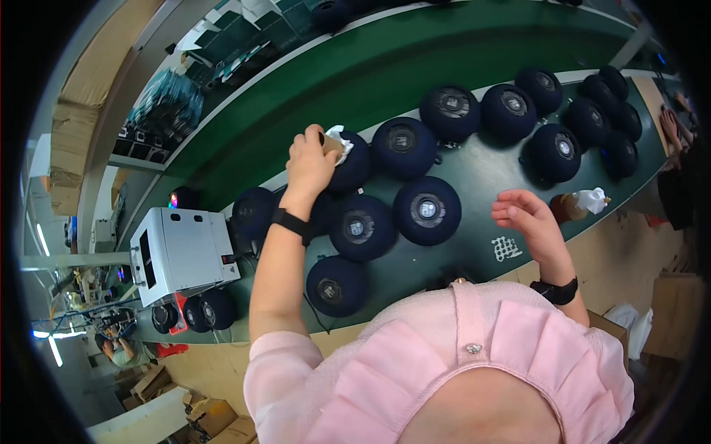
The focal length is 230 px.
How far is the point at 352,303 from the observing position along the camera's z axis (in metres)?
0.447

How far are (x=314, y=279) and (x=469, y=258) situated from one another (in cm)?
33.5

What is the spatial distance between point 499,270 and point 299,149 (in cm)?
47.9

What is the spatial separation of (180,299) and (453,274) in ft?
2.998

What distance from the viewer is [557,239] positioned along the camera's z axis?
0.225 meters

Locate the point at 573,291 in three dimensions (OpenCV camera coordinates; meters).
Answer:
(0.312, 0.101, 0.222)

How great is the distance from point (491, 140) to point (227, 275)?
30.37 inches

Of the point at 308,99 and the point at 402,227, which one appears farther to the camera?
the point at 308,99

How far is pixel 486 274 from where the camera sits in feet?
1.470

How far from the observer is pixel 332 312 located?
0.449 metres

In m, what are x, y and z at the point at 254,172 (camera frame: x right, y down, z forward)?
(-0.357, -0.167, 0.655)

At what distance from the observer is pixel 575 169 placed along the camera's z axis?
0.343 meters

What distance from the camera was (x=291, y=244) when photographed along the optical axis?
30.3 cm

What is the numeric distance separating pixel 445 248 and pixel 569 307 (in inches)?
11.67

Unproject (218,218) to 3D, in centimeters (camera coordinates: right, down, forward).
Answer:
(-44.5, -1.7, 58.4)

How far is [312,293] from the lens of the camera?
45.2 centimetres

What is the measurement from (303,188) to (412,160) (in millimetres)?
213

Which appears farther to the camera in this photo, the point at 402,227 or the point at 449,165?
the point at 449,165

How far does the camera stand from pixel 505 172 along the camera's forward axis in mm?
444

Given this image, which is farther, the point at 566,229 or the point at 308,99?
the point at 308,99

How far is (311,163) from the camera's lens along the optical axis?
32.9cm
